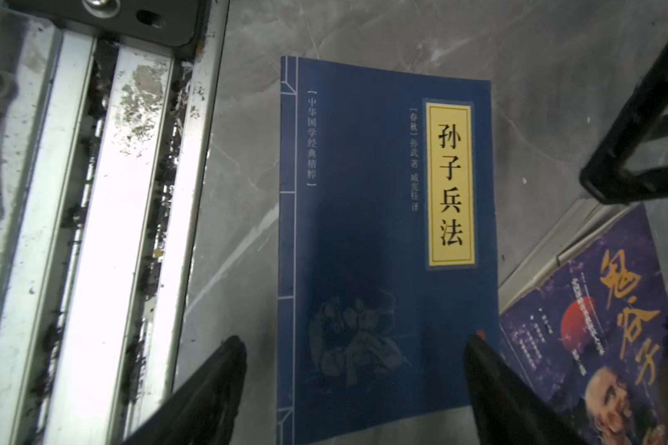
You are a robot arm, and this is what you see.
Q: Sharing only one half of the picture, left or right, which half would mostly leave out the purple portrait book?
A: Left.
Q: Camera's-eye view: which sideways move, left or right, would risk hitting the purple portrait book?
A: Right.
